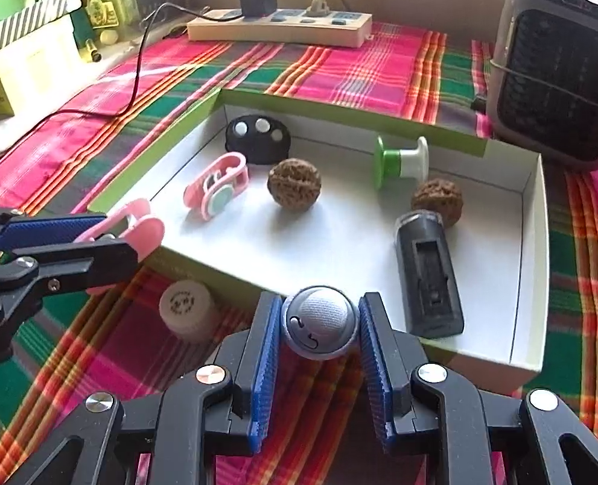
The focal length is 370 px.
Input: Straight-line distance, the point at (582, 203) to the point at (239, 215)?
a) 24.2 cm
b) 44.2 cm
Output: a) 24.2 cm
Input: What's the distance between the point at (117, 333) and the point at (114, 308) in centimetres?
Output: 1.7 cm.
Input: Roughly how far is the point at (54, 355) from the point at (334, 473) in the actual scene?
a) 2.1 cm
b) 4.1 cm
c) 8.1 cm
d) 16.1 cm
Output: d) 16.1 cm
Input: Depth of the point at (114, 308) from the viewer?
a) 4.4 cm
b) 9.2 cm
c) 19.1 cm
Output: c) 19.1 cm
